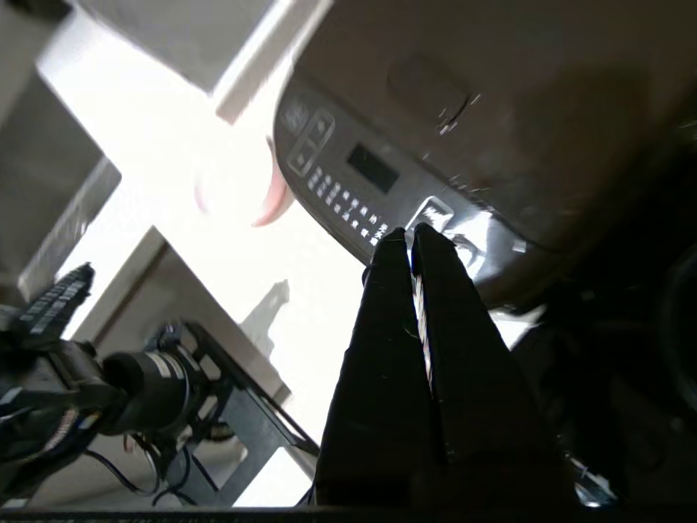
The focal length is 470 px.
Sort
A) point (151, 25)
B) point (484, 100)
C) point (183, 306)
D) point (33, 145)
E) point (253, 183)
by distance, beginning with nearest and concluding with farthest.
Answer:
point (484, 100), point (151, 25), point (253, 183), point (183, 306), point (33, 145)

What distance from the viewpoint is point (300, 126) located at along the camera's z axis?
1.127 ft

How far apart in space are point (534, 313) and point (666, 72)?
0.784 ft

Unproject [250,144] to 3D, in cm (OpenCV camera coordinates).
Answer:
(-12.5, -15.0, 61.1)

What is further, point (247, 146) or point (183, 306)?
point (183, 306)

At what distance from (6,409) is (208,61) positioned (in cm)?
41.7

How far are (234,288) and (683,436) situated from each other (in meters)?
0.491

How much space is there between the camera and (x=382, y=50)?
0.299 meters

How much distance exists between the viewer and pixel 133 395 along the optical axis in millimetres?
486

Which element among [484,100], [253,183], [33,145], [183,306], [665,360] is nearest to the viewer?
[484,100]

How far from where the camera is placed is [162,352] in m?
0.561

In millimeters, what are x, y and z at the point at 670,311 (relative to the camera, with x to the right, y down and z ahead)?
(254, 39, 351)

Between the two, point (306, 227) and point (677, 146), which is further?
point (306, 227)

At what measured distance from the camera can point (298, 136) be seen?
34.6cm

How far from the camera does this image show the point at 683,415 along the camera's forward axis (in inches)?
13.23

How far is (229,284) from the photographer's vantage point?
612mm

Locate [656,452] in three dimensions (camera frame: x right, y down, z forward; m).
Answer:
(0.236, 0.147, 0.340)

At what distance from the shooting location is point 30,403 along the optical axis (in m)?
0.380

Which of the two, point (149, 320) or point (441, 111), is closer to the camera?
point (441, 111)

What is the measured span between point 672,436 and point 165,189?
672mm

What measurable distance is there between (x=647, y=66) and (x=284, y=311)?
435mm

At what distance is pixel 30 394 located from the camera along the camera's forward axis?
1.243ft

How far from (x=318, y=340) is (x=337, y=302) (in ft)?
0.160
